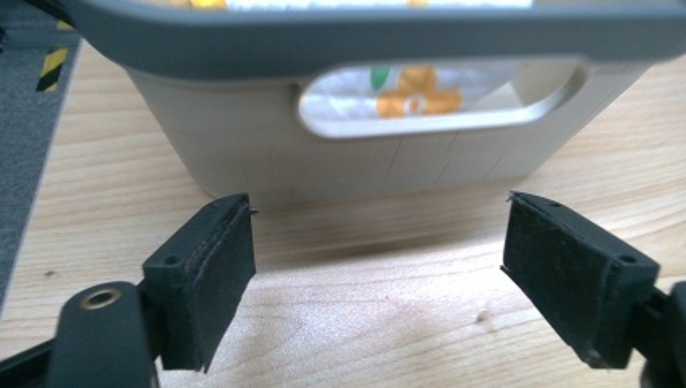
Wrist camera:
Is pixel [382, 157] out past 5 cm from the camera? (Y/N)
Y
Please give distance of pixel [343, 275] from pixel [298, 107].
7.2 cm
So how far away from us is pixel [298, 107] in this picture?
9.6 cm
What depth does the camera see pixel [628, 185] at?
17.7 cm
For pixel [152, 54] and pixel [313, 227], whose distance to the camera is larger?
pixel [313, 227]
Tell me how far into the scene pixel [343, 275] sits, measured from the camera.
13.9 cm
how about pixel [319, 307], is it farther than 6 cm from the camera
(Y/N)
Y
